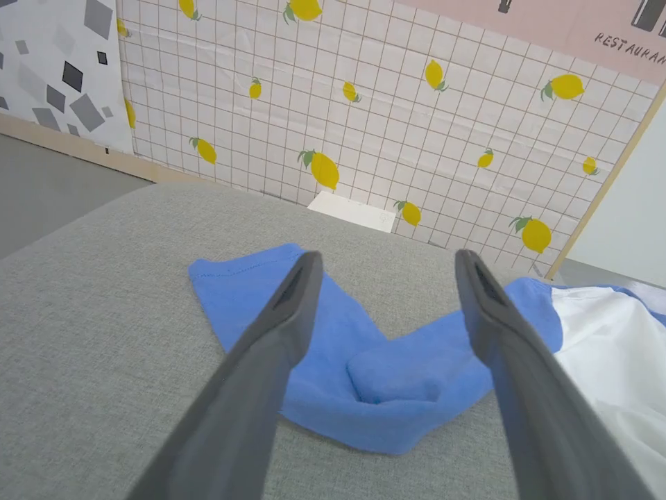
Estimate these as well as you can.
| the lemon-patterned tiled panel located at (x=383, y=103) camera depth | 31.0 in |
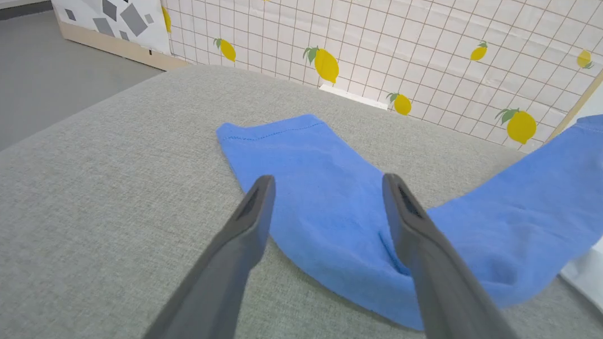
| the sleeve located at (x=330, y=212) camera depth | 7.3 in |
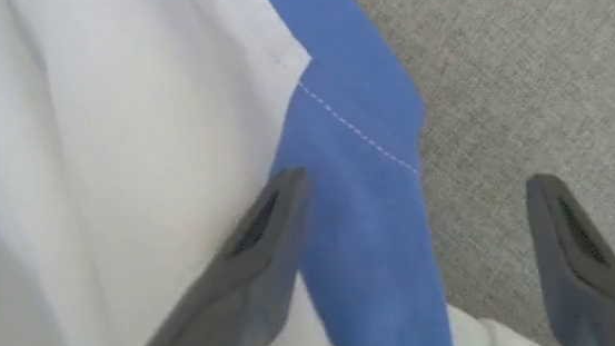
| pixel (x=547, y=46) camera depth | 5.5 in |
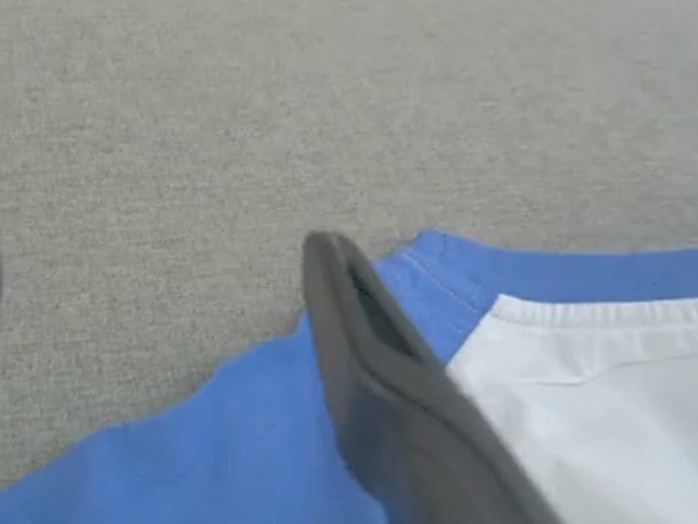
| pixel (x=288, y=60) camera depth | 12.7 in |
